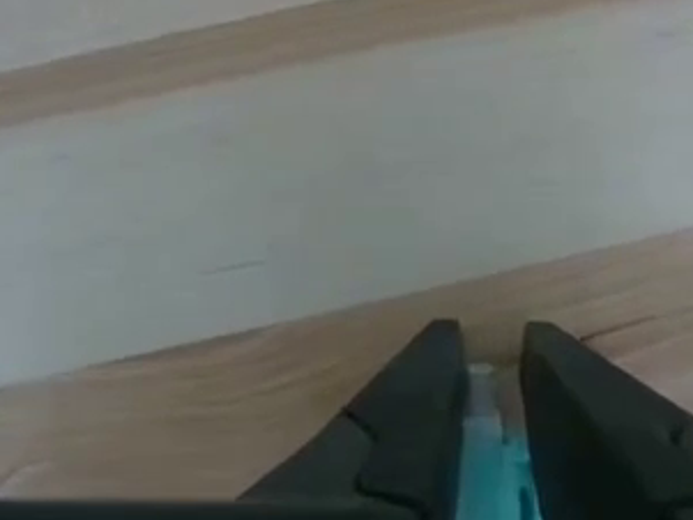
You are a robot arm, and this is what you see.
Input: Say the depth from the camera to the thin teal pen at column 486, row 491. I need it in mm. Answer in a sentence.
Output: The distance from the camera to the thin teal pen at column 486, row 491 comes out to 99 mm.
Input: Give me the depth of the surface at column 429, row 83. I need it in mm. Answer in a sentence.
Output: The z-distance from the camera to the surface at column 429, row 83 is 99 mm.
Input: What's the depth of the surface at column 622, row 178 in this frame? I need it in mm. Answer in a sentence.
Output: Relative to the camera, the surface at column 622, row 178 sits at a depth of 100 mm.
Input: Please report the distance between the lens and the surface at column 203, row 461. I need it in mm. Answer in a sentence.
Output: From where the picture was taken, the surface at column 203, row 461 is about 107 mm away.
